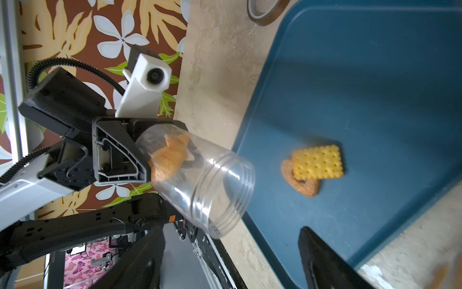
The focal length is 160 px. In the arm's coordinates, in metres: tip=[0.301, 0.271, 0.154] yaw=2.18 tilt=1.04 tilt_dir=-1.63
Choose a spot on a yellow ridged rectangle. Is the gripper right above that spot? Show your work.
Yellow ridged rectangle: at (316, 162)
Going straight down, the gripper lands at: (332, 202)
Offset right in the image ≈ -0.007 m
Offset up in the image ≈ 0.040 m
Image right, in the arm's axes = (cos(yaw), sin(yaw)) = (cos(2.18), sin(2.18)) = (-0.572, 0.820)
Image up, in the arm's axes = (-sin(yaw), cos(yaw)) = (-0.820, -0.572)
Move = offset right × image right + offset up × image up = -0.007 × (-0.572, 0.820) + 0.040 × (-0.820, -0.572) = (-0.029, -0.029) m
New position = tip + move = (0.301, 0.271) + (-0.029, -0.029) = (0.272, 0.242) m
Length of the move = √((-0.029)² + (-0.029)²) = 0.041 m
Lined up (within 0.02 m)? 0.041 ≥ 0.02, so no
